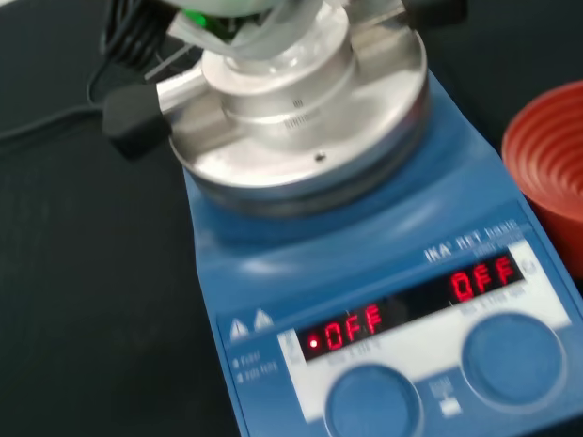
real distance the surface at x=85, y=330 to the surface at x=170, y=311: 6 cm
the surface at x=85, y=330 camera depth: 36 cm
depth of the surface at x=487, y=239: 27 cm
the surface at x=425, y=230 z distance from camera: 29 cm
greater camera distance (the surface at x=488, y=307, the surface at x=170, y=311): the surface at x=170, y=311
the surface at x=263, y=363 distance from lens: 27 cm
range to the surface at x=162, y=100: 31 cm
